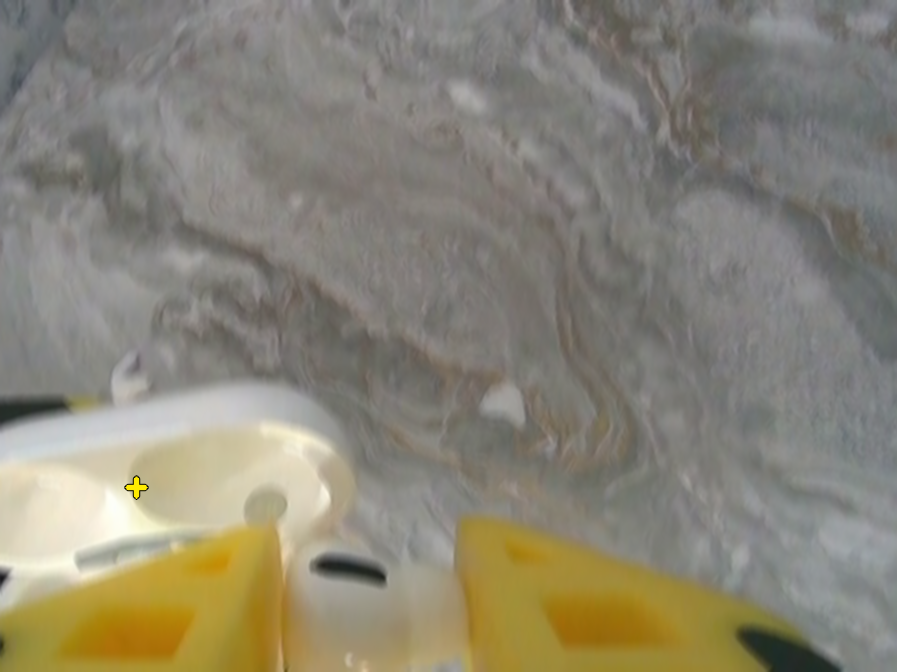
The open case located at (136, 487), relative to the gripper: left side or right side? Going by the photo, left.
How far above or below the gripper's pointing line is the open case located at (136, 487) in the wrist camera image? I'd say 0.4 centimeters up.
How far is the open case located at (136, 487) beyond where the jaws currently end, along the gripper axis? Around 0.9 centimeters forward.
